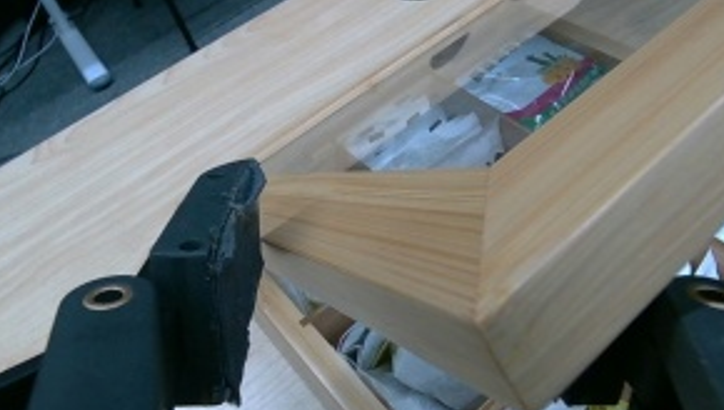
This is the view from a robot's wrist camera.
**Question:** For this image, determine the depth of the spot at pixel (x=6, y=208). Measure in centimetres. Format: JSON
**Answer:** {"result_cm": 38.3}

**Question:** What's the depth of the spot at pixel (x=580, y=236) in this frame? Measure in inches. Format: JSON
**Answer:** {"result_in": 2.6}

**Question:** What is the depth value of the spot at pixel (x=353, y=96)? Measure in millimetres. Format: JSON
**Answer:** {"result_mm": 288}

